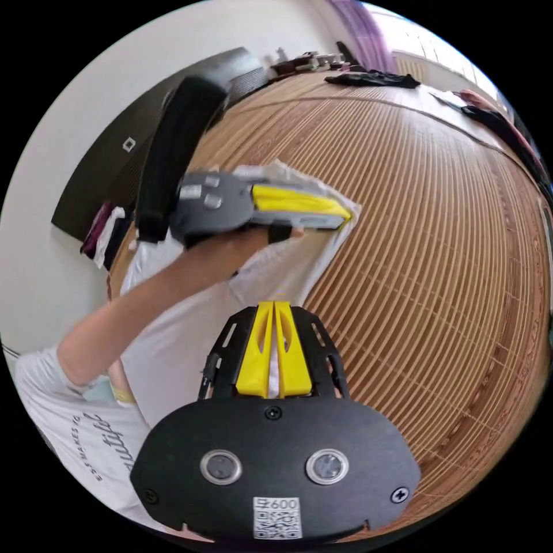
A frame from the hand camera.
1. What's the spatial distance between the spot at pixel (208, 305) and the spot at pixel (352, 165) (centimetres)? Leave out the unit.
39.6
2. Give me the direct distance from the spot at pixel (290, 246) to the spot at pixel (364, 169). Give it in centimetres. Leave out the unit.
22.2
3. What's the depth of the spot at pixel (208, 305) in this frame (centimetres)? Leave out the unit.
28.2
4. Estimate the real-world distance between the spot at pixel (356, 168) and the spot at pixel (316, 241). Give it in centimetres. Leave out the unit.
19.1
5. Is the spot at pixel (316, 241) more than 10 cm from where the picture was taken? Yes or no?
yes
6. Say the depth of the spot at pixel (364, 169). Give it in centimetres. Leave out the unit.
24.2
